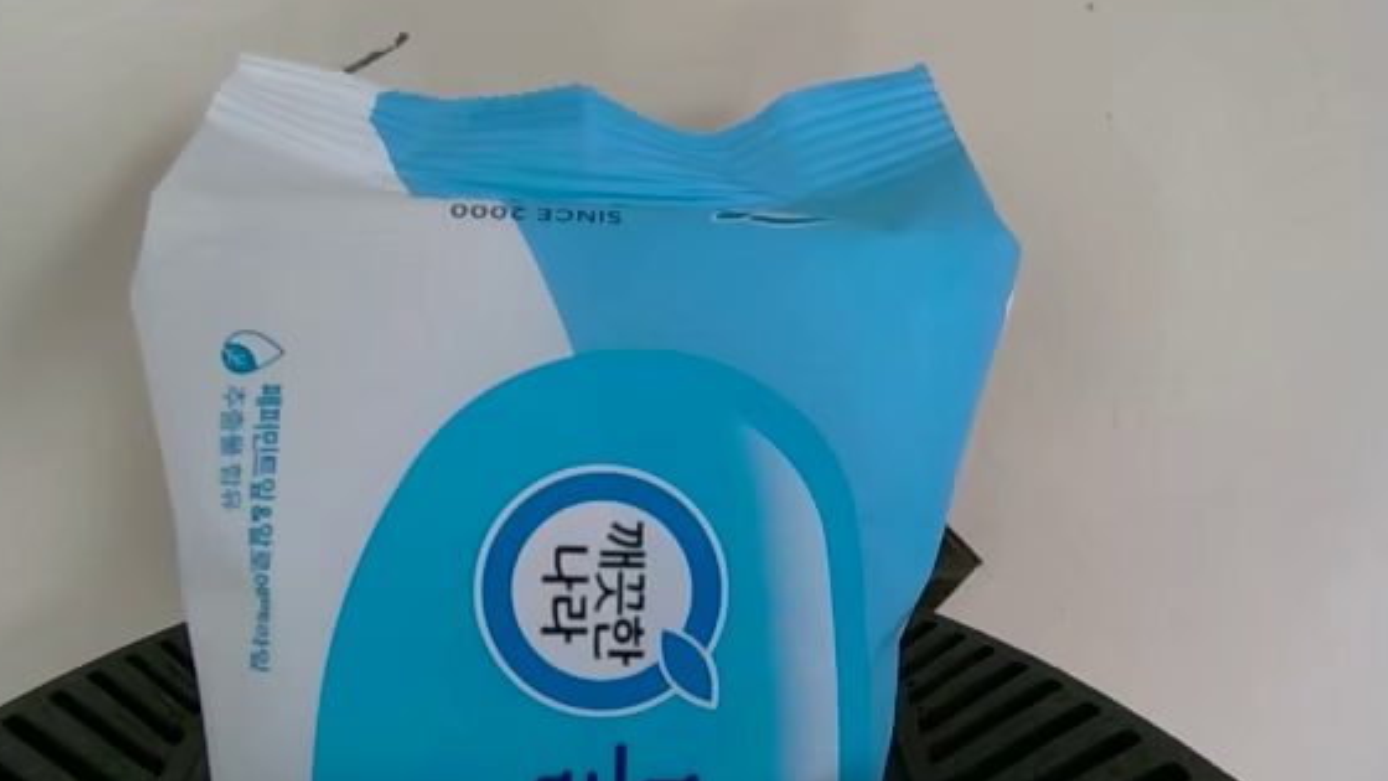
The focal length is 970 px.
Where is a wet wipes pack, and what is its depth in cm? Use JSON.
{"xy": [563, 400], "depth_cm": 8.0}
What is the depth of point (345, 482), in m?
0.080
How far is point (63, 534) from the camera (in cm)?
13.5
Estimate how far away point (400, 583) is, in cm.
8.0
